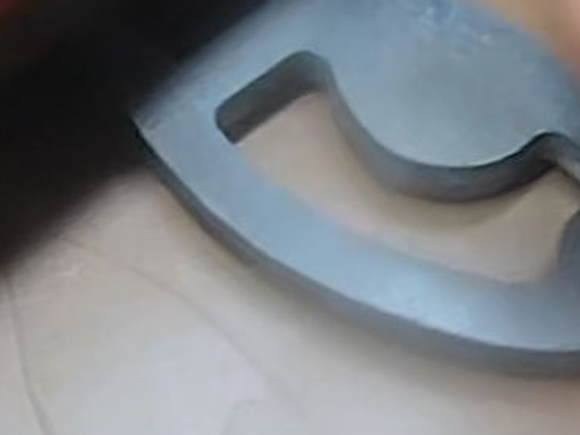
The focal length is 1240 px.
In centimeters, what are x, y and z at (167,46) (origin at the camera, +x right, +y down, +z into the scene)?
(-3.9, -5.5, 39.5)

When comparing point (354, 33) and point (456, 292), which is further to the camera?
point (354, 33)

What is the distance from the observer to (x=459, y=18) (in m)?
0.394

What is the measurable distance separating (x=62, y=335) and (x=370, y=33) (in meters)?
0.133

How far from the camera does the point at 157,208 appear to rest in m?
0.388

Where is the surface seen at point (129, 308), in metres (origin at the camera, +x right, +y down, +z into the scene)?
(-0.048, 0.027, 0.371)

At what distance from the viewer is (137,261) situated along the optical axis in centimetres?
37.8

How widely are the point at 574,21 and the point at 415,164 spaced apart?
0.089 meters

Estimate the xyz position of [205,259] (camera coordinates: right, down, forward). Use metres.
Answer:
(-0.026, 0.013, 0.379)

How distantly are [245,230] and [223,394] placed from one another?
48mm

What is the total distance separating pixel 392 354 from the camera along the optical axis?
36.5 centimetres

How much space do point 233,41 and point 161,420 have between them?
12.1cm

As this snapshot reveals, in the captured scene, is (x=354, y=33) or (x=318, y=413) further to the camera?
(x=354, y=33)

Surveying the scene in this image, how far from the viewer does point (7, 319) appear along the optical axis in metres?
0.368

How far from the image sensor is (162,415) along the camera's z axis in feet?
1.164

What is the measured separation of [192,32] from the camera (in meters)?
0.397

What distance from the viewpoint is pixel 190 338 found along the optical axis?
0.367m

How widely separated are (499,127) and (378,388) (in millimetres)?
85

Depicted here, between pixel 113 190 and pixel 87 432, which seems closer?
pixel 87 432

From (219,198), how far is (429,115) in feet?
0.227

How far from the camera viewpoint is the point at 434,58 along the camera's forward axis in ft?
1.271
